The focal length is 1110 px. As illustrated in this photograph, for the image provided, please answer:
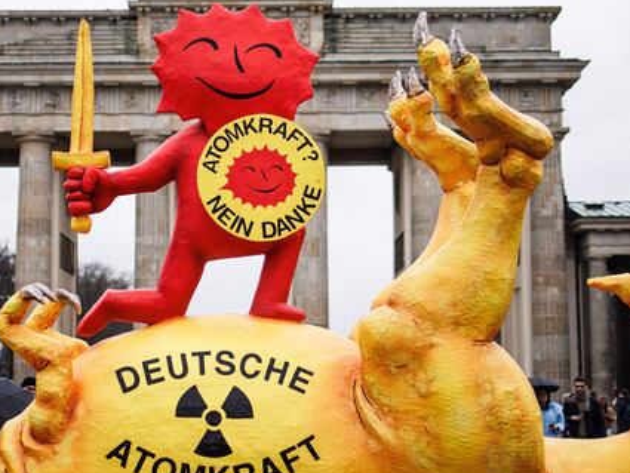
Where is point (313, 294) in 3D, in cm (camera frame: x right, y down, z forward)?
(-6, 195, 3739)

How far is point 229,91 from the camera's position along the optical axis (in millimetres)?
4845

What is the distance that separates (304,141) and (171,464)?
1.50m

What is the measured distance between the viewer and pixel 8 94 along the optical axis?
38.2 meters

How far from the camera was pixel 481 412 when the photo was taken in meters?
4.02

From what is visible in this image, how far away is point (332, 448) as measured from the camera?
4.13 m

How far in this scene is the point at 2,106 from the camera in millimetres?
38211

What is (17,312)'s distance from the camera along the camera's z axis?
424 centimetres

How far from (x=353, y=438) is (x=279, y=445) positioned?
277mm

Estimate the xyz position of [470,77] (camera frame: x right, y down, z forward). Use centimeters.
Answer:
(55, -56, 396)

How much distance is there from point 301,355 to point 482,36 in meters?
37.1

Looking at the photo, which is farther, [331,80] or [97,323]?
[331,80]

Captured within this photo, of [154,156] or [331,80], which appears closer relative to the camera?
[154,156]

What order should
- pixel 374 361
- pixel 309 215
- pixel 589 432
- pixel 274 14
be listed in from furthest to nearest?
1. pixel 274 14
2. pixel 589 432
3. pixel 309 215
4. pixel 374 361

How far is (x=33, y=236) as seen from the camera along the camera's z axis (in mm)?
37281

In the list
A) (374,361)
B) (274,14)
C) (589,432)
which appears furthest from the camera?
(274,14)

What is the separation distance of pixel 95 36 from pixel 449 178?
1398 inches

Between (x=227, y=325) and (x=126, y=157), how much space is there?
39.0m

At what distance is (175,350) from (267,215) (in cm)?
73

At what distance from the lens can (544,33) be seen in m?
40.5

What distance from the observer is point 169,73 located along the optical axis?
4.88 metres

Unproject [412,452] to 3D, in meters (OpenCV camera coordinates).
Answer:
(0.35, 0.78, 4.04)
